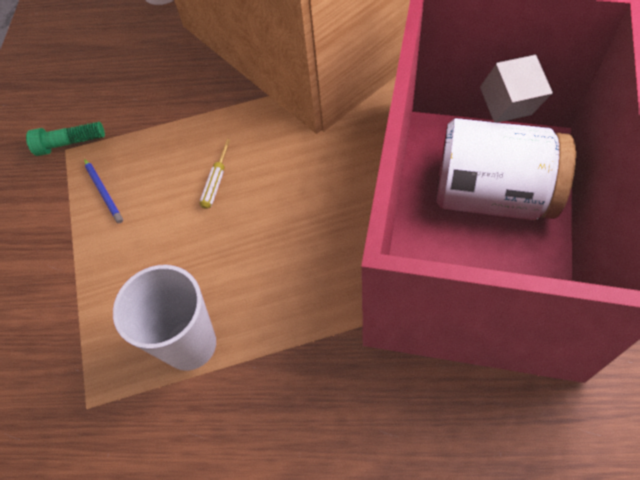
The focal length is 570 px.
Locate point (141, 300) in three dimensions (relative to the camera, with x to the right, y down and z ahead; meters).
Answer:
(-0.156, 0.053, 0.501)

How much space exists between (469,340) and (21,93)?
0.63 metres

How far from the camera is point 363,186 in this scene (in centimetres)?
62.9

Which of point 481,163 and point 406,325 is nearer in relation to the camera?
point 406,325

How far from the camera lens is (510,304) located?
0.40m

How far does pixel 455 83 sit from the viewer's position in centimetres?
61.9

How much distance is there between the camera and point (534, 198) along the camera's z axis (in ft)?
1.74

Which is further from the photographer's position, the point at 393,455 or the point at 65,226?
the point at 65,226

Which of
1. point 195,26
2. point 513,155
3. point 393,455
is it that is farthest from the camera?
point 195,26

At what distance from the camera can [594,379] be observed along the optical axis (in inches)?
20.18

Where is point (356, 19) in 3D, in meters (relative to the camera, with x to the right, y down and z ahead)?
(0.037, -0.221, 0.576)

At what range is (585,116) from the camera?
0.59 metres

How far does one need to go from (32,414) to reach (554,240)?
1.740 feet

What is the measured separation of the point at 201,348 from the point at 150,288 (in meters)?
0.07

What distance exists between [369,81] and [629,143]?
30.6 cm

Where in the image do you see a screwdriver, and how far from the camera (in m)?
(213, 180), 0.630 m

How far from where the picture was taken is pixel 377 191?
16.62 inches

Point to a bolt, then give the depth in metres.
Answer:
(62, 137), 0.664 metres

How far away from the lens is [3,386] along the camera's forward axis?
548mm
